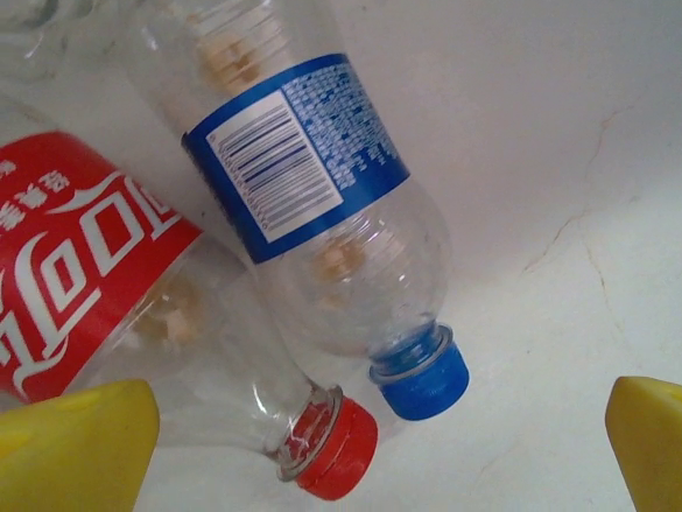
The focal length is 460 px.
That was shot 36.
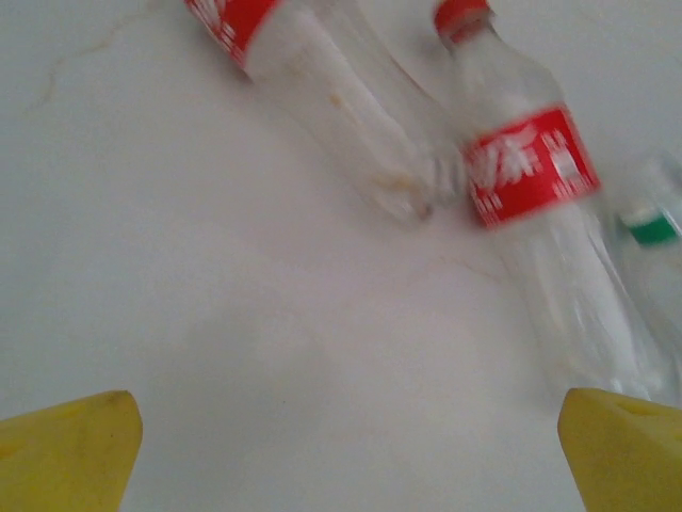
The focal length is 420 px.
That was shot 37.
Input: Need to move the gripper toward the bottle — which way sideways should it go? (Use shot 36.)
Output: left
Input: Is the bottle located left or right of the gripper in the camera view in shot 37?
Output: right
